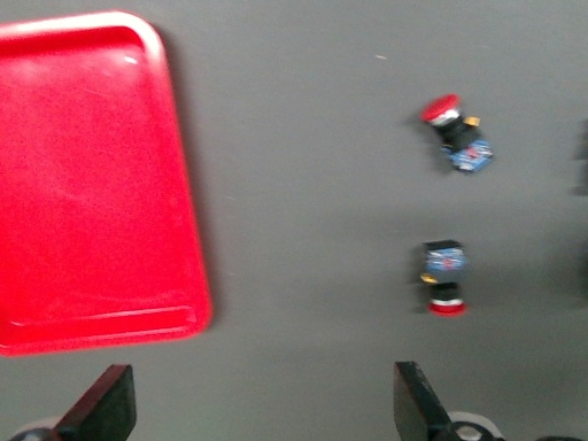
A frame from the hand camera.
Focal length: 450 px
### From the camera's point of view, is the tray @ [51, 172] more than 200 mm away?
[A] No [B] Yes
B

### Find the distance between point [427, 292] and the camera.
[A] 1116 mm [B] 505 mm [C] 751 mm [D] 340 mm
B

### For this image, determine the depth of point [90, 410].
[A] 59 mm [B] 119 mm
B

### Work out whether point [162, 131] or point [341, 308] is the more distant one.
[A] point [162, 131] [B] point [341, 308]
B

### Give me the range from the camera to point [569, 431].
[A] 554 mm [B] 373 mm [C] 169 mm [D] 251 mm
A

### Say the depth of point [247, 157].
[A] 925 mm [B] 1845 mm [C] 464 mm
C

